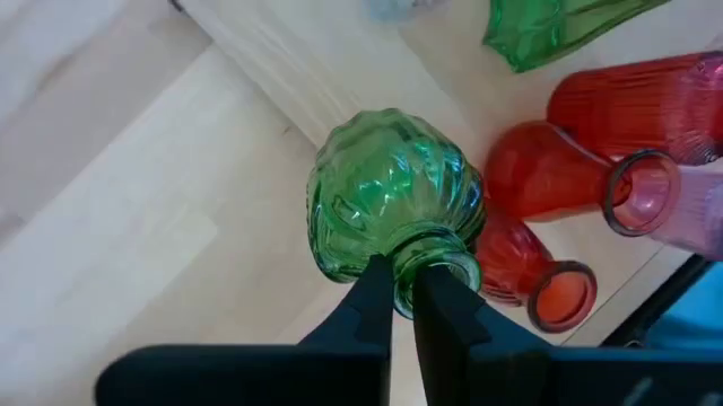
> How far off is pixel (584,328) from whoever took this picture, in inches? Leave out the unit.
15.2
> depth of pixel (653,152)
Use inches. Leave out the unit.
6.7
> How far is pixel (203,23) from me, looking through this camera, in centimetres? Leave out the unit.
20.4
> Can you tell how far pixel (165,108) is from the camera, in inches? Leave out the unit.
9.7
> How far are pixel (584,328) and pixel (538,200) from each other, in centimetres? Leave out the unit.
25.6
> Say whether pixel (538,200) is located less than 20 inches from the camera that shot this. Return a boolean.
True
